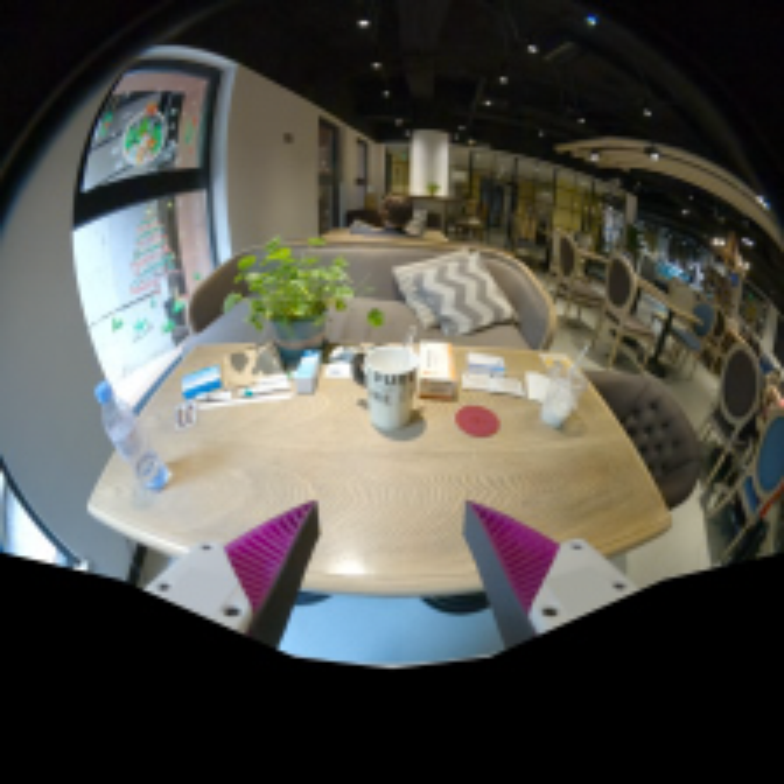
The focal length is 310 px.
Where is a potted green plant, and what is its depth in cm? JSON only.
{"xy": [292, 292], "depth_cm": 62.2}
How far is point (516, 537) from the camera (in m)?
0.106
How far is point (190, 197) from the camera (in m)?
1.219
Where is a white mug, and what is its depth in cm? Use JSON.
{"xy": [386, 383], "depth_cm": 49.5}
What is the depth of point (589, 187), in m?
4.284
